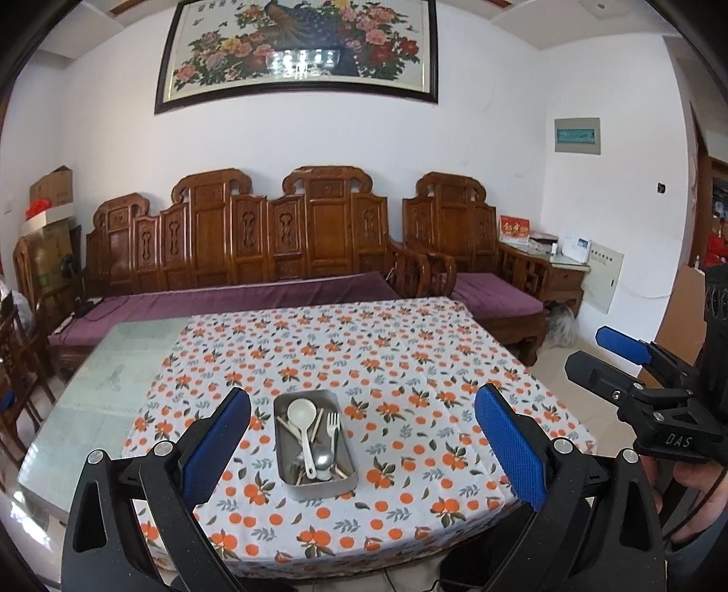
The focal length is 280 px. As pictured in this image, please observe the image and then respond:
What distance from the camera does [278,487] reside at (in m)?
0.38

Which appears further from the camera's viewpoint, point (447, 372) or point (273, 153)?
point (273, 153)

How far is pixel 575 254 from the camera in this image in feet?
5.09

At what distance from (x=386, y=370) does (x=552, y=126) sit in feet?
7.67

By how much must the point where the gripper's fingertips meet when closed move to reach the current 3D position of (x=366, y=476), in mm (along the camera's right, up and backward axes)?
(4, -243, -279)

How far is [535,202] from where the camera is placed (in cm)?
183.2

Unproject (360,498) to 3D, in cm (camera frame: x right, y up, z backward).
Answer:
(-0.6, -29.7, -37.0)

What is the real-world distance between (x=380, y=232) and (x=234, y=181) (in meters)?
0.93

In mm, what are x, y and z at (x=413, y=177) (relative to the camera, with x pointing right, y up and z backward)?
(316, 834, -1611)

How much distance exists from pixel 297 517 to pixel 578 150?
2.47m

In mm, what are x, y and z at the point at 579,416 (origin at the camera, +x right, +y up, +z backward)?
(1150, -570, -1081)

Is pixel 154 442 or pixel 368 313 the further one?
pixel 368 313

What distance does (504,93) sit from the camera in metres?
1.42

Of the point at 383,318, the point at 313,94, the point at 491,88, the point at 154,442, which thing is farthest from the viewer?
the point at 491,88

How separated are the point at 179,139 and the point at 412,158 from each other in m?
1.47

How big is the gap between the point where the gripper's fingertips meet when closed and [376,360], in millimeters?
589

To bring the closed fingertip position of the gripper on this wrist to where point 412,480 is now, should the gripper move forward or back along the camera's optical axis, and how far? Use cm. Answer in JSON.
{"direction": "forward", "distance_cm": 26.9}

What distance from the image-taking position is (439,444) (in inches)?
18.48

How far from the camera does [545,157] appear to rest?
5.533 feet

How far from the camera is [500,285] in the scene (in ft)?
5.03

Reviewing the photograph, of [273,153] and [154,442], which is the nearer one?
[154,442]

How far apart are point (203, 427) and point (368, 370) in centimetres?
60.9

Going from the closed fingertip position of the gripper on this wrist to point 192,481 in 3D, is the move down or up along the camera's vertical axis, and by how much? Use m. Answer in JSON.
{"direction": "down", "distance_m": 0.017}

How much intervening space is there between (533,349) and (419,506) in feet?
4.58

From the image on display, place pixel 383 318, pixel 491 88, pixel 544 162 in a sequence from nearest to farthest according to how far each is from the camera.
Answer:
pixel 383 318, pixel 491 88, pixel 544 162

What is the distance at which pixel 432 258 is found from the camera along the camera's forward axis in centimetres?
127.4

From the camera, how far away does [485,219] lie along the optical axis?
1729 millimetres
